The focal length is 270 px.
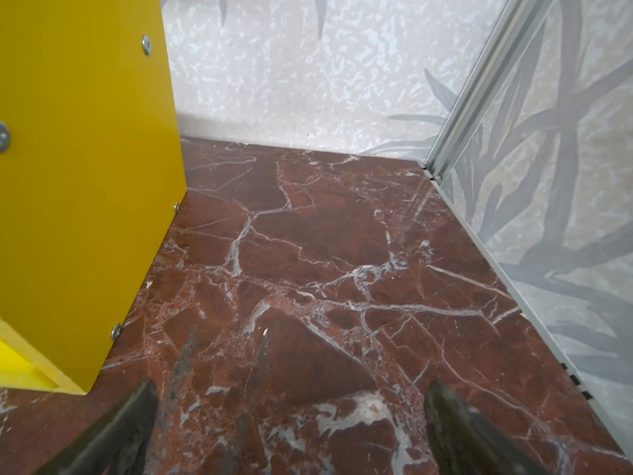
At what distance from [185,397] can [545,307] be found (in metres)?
0.378

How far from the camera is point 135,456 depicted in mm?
75

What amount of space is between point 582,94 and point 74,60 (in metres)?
0.440

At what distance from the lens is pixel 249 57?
0.356m

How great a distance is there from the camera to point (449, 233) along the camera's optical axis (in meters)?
0.339

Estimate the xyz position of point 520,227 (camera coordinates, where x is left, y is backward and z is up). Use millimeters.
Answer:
(-252, -366, 11)

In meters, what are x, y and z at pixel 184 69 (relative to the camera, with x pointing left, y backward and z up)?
(0.181, -0.349, 0.215)

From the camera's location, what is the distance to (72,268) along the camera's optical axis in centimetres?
12.2

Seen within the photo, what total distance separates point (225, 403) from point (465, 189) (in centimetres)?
43.8

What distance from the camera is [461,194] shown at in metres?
0.458

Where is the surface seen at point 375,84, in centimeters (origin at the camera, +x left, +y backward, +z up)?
(-8.4, -40.9, 21.2)

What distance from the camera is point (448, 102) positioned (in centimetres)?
44.5

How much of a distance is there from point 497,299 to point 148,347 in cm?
31.1

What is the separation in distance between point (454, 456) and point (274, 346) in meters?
0.134

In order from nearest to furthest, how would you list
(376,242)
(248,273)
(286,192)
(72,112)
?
(72,112) → (248,273) → (376,242) → (286,192)

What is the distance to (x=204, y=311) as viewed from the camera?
7.91 inches

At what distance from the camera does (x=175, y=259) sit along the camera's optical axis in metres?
0.226

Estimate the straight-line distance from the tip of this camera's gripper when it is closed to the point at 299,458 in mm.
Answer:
94

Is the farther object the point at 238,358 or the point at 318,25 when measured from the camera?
the point at 318,25

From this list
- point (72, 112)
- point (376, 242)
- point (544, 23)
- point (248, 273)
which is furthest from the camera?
point (544, 23)

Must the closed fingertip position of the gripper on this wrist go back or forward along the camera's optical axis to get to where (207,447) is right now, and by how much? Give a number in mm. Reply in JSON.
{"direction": "forward", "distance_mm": 54}

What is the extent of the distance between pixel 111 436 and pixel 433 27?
485 mm

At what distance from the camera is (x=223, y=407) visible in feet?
0.533

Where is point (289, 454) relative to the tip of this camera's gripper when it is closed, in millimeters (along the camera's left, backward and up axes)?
(5, -62, -69)

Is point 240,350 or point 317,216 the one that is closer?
point 240,350

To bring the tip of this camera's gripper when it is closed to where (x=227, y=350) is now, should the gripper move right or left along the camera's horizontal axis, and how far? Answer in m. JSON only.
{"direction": "left", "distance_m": 0.053}

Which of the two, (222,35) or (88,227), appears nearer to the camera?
(88,227)
